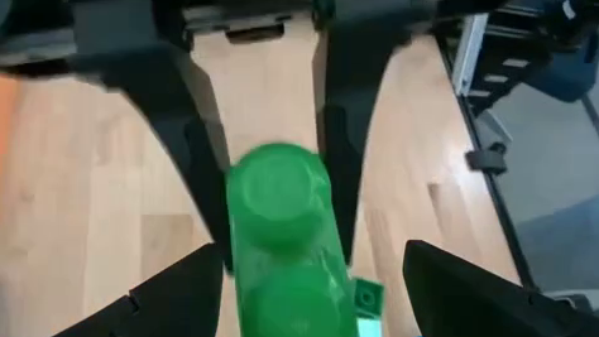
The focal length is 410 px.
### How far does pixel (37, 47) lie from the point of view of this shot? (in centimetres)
11.5 centimetres.

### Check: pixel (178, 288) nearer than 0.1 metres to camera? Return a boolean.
True

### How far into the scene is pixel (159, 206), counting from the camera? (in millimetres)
383 millimetres.

